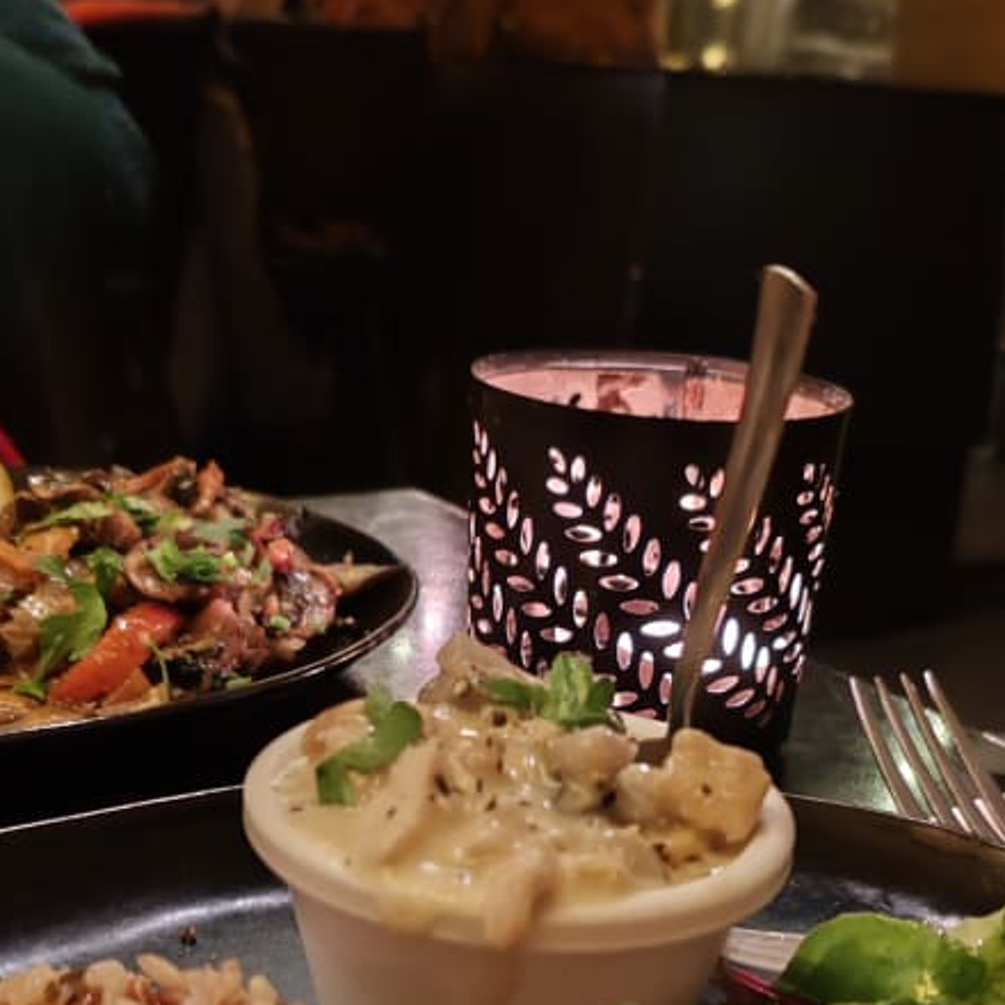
Is it the case that pixel (579, 873) is closer to the camera than the candle holder? Yes or no?
=> Yes
Depth estimate for the small white ramekin, please. Measure in cm.
=> 34.6
From where this photo was taken, how far away is pixel (215, 923)? Measure in cm.
=> 40.6
Does pixel (1, 117) sit beyond the 200 centimetres mark from the camera? Yes or no?
=> No
How far does the camera sit from the metal spoon? Measure in cm.
=> 39.2
Find the distance between pixel (215, 923) and the small white ramekin at (476, 987). Measure in cm.
=> 7.5
Please estimate how far the metal spoon at (745, 471) lies from the candle holder at (645, 526). Measure in cm.
=> 4.0
